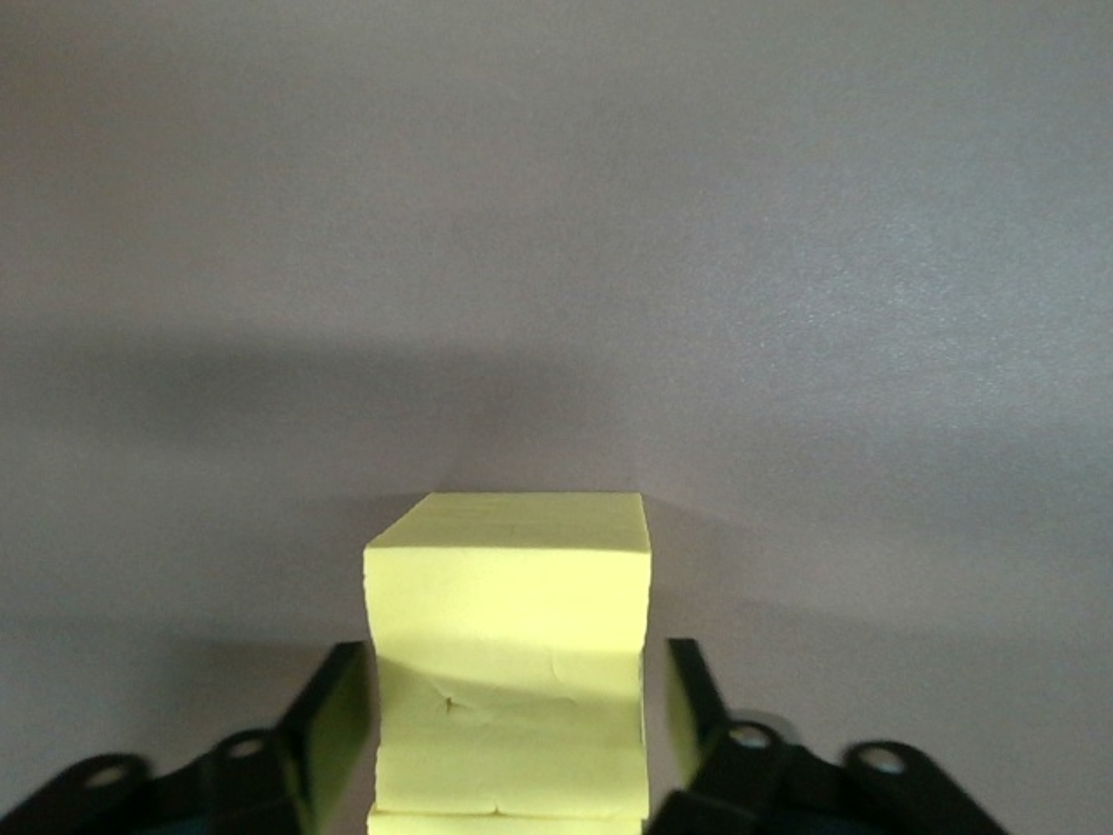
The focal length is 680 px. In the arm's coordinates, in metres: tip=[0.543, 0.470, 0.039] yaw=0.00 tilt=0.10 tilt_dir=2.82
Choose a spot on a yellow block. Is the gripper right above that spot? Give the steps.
Yellow block: at (508, 592)
Going straight down, the gripper lands at: (516, 665)
Gap right in the picture: about 0.003 m
Gap up in the picture: about 0.027 m
Picture right, in the arm's axes = (cos(yaw), sin(yaw)) = (cos(0.00), sin(0.00)) = (1.000, 0.000)
Picture up, in the arm's axes = (-sin(yaw), cos(yaw)) = (0.000, 1.000)
Move = gap right * picture right + gap up * picture up = 0.003 * (1.000, 0.000) + 0.027 * (0.000, 1.000) = (0.003, 0.027) m
New position = tip + move = (0.543, 0.470) + (0.003, 0.027) = (0.546, 0.497) m
Distance to move = sqrt(0.003^2 + 0.027^2) = 0.027 m
Lined up (within 0.02 m)? 0.027 >= 0.02, so no
